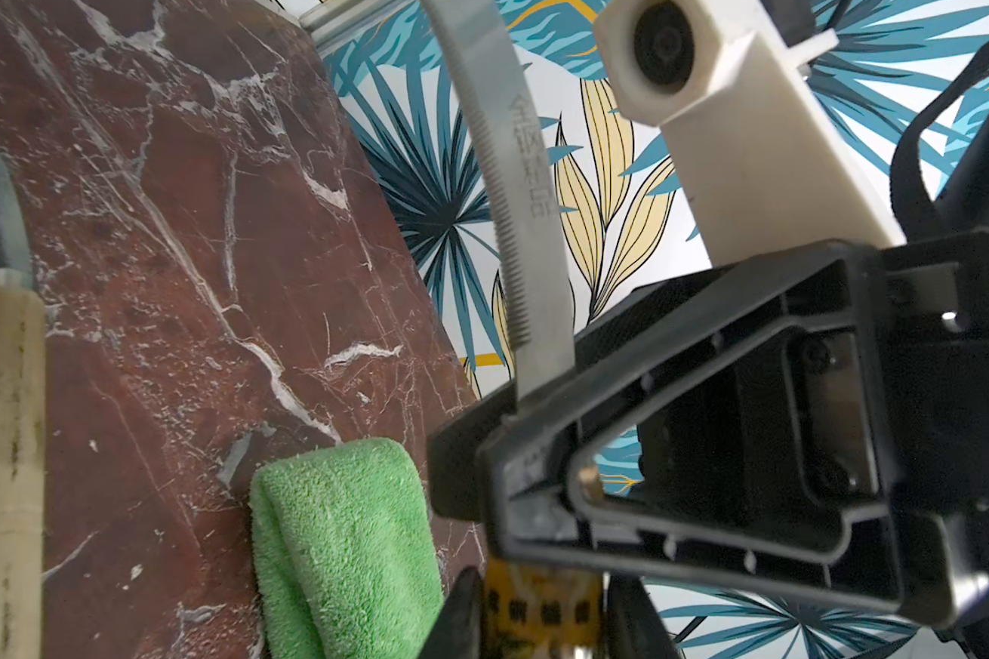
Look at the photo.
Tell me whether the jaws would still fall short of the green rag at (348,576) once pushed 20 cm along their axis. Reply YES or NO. NO
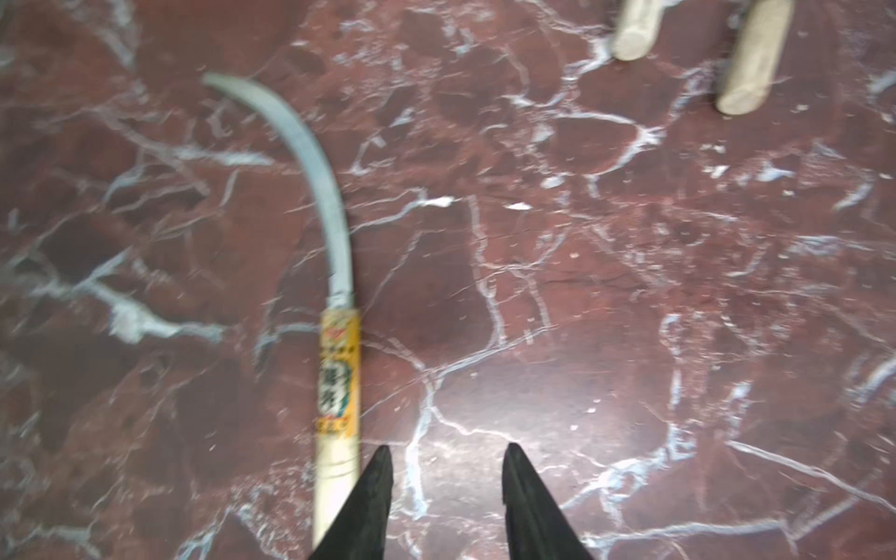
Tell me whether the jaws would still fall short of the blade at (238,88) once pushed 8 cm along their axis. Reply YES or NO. YES
